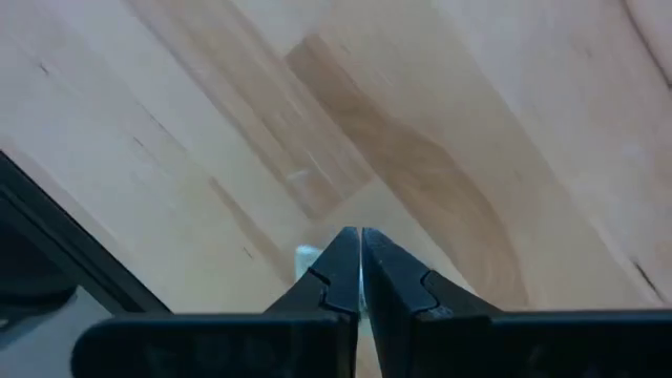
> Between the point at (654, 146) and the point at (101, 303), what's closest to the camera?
Closer: the point at (654, 146)
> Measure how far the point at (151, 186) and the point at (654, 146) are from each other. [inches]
Close to 6.3 inches.
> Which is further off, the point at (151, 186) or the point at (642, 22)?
The point at (151, 186) is the more distant one.
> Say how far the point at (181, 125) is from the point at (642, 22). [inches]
Around 5.4 inches.
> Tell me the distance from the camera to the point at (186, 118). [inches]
Close to 4.4 inches.
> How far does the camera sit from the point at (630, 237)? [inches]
Around 4.3 inches.
